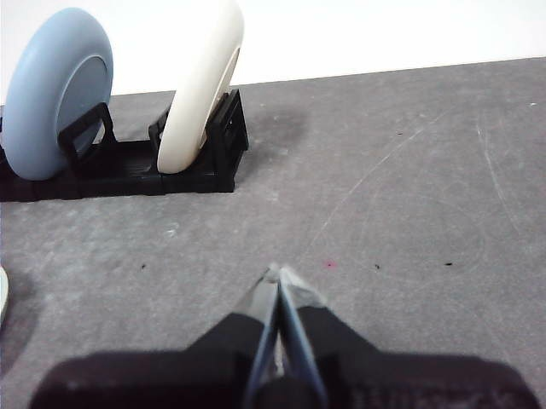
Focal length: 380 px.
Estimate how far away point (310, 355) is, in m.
0.079
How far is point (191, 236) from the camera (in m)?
0.362
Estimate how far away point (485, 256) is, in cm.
29.8
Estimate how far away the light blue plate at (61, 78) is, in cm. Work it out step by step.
Actual span ≈ 17.7 cm
Edges: (8, 163), (99, 25)
Span in pixels = √((99 - 8)² + (163 - 25)²) = 165 px
Distance from the camera = focal length × actual span / span in pixels = 380 × 17.7 / 165 = 40.8 cm
